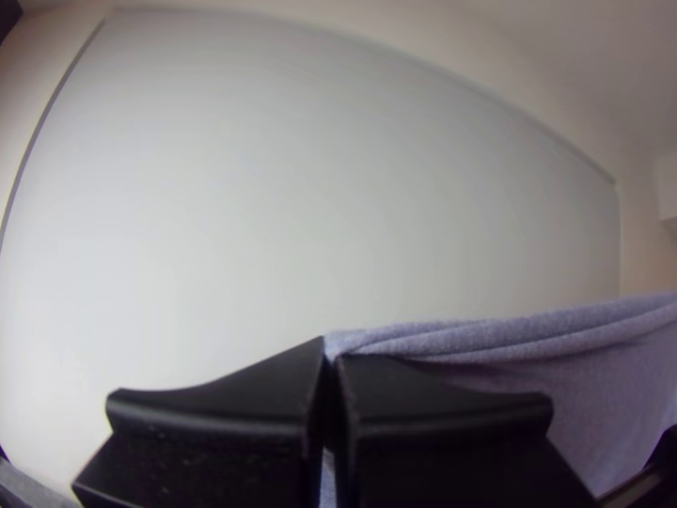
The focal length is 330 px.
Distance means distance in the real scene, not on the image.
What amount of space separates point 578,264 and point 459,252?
0.452m

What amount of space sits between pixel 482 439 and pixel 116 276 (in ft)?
2.257

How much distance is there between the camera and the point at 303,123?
64.4cm

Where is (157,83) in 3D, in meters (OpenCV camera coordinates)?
(-0.416, -0.401, 0.593)

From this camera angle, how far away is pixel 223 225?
59.7cm

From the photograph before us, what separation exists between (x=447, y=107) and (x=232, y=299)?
2.171 feet

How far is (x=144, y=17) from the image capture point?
0.597m

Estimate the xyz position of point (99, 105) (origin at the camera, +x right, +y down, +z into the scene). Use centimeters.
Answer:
(-56.9, -36.1, 56.1)

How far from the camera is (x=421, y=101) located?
2.305ft

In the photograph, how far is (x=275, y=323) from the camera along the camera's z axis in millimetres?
594

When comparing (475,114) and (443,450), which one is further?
(475,114)

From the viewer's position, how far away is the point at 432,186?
68.3 centimetres

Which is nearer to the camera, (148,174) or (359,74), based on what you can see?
(148,174)

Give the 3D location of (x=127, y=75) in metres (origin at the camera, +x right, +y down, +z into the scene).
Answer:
(-0.509, -0.441, 0.579)

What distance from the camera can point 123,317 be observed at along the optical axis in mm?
535

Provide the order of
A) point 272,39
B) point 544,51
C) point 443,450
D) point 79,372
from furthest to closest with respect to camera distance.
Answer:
point 544,51, point 272,39, point 79,372, point 443,450

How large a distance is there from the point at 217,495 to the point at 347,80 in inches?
30.49

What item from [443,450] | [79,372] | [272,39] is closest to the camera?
[443,450]

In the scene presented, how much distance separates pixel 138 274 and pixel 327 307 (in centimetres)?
38.3

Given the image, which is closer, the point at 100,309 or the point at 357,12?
the point at 100,309

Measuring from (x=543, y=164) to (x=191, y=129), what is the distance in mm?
907

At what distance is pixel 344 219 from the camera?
63.8 cm

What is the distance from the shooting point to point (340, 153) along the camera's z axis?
2.136 feet
